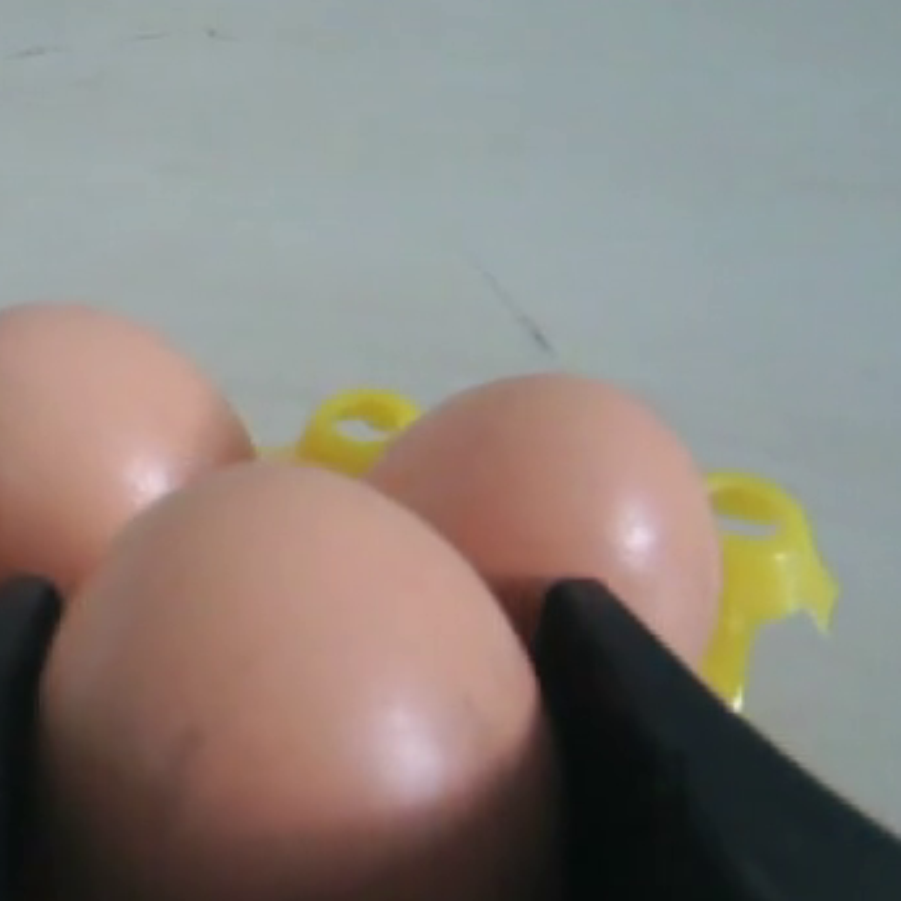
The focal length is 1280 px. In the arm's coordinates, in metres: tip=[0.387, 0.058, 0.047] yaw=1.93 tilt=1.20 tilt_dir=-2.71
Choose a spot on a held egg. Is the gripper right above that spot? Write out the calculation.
Held egg: pixel (291, 805)
Where the gripper would land: (305, 668)
Offset right in the picture ≈ 0.003 m
Offset up in the picture ≈ -0.026 m
Picture right, in the arm's axes = (cos(yaw), sin(yaw)) = (cos(1.93), sin(1.93)) = (-0.352, 0.936)
Picture up, in the arm's axes = (-sin(yaw), cos(yaw)) = (-0.936, -0.352)
Move = offset right * picture right + offset up * picture up = 0.003 * (-0.352, 0.936) + (-0.026) * (-0.936, -0.352) = (0.023, 0.012) m
Goal = tip + move = (0.387, 0.058) + (0.023, 0.012) = (0.410, 0.070) m
Distance to move = sqrt(0.023^2 + 0.012^2) = 0.026 m
Lined up (within 0.02 m)? 0.026 >= 0.02, so no
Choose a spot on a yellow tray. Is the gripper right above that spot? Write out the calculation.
Yellow tray: pixel (763, 552)
Where the gripper would land: (305, 668)
Offset right in the picture ≈ 0.049 m
Offset up in the picture ≈ 0.026 m
Picture right, in the arm's axes = (cos(yaw), sin(yaw)) = (cos(1.93), sin(1.93)) = (-0.352, 0.936)
Picture up, in the arm's axes = (-sin(yaw), cos(yaw)) = (-0.936, -0.352)
Move = offset right * picture right + offset up * picture up = 0.049 * (-0.352, 0.936) + 0.026 * (-0.936, -0.352) = (-0.042, 0.037) m
Goal = tip + move = (0.387, 0.058) + (-0.042, 0.037) = (0.345, 0.095) m
Distance to move = sqrt((-0.042)^2 + 0.037^2) = 0.056 m
Lined up (within 0.02 m)? 0.056 >= 0.02, so no
